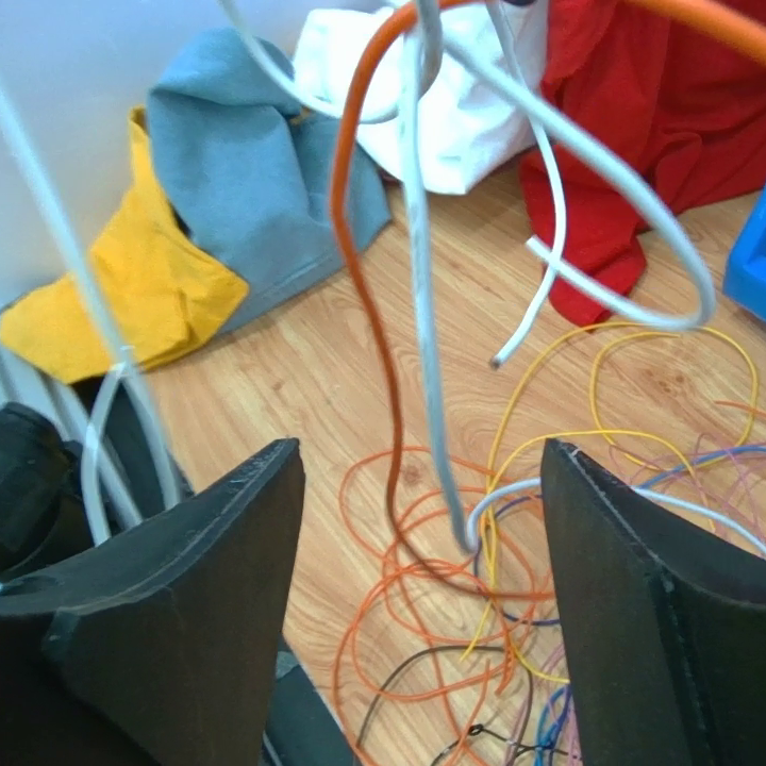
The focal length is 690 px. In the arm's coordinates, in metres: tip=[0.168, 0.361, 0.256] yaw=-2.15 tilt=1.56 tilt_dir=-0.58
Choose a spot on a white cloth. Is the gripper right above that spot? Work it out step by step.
White cloth: pixel (476, 129)
Spot straight below the gripper: (537, 717)
Offset right in the image ≈ 0.006 m, after correcting for the viewing angle (in raw pixels, the point is left of the landing spot)
Offset up in the image ≈ 0.330 m
Image right, in the arm's axes = (cos(yaw), sin(yaw)) = (cos(-2.15), sin(-2.15)) = (-0.547, -0.837)
Image up, in the arm's axes = (-sin(yaw), cos(yaw)) = (0.837, -0.547)
Move = offset right · image right + offset up · image up = 0.006 · (-0.547, -0.837) + 0.330 · (0.837, -0.547) = (0.273, -0.186) m
Target = tip + move = (0.168, 0.361) + (0.273, -0.186) = (0.441, 0.175) m
Distance to move = √(0.273² + (-0.186)²) = 0.330 m
Lined up (within 0.02 m)? 0.330 ≥ 0.02, so no
